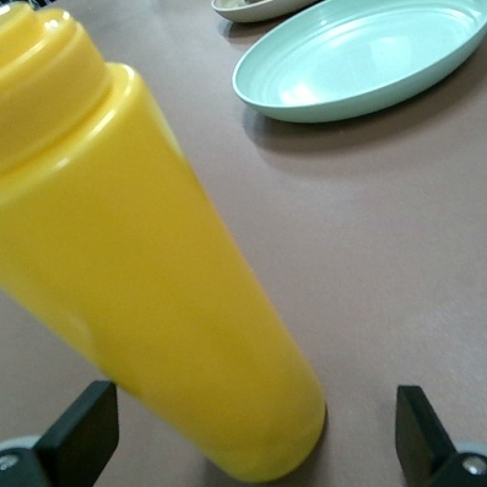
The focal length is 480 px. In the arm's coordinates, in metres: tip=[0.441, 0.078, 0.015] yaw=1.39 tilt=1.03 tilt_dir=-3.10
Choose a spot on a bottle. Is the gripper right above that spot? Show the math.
Bottle: pixel (106, 270)
Where the gripper would land: (283, 421)
Error right in the picture ≈ 0.010 m (measured in the arm's xy plane; from this camera angle, the point appears left of the landing spot)
Error up in the picture ≈ -0.028 m (measured in the arm's xy plane; from this camera angle, the point appears above the landing spot)
Picture right, in the arm's axes = (cos(yaw), sin(yaw)) = (cos(1.39), sin(1.39)) = (0.180, 0.984)
Picture up, in the arm's axes = (-sin(yaw), cos(yaw)) = (-0.984, 0.180)
Move = error right × picture right + error up × picture up = 0.010 × (0.180, 0.984) + (-0.028) × (-0.984, 0.180) = (0.029, 0.005) m
Goal = tip + move = (0.441, 0.078) + (0.029, 0.005) = (0.470, 0.083) m
Distance to move = √(0.029² + 0.005²) = 0.029 m
Lined up (within 0.02 m)? 0.029 ≥ 0.02, so no
